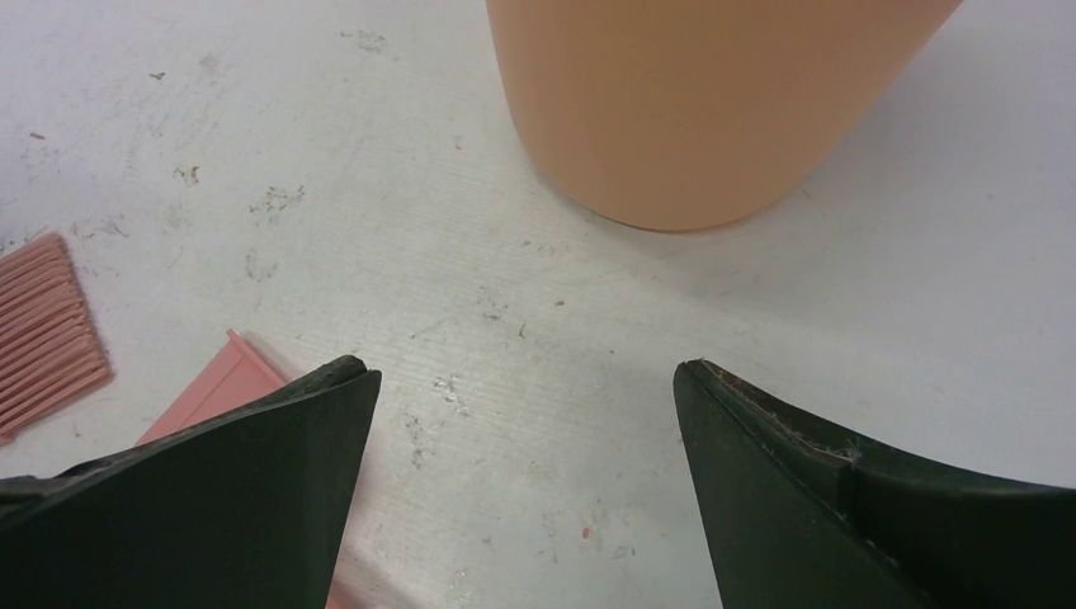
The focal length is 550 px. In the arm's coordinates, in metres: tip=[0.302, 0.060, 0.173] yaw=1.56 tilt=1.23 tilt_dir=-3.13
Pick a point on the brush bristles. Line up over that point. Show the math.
Brush bristles: pixel (45, 330)
Going straight down, the gripper lands at: (540, 441)
Error right in the picture ≈ -0.309 m
Error up in the picture ≈ 0.067 m
Picture right, in the arm's axes = (cos(yaw), sin(yaw)) = (cos(1.56), sin(1.56)) = (0.011, 1.000)
Picture up, in the arm's axes = (-sin(yaw), cos(yaw)) = (-1.000, 0.011)
Move = error right × picture right + error up × picture up = -0.309 × (0.011, 1.000) + 0.067 × (-1.000, 0.011) = (-0.070, -0.308) m
Goal = tip + move = (0.302, 0.060) + (-0.070, -0.308) = (0.232, -0.248) m
Length of the move = √((-0.070)² + (-0.308)²) = 0.316 m
Lined up before the move (within 0.02 m)? 0.316 ≥ 0.02, so no
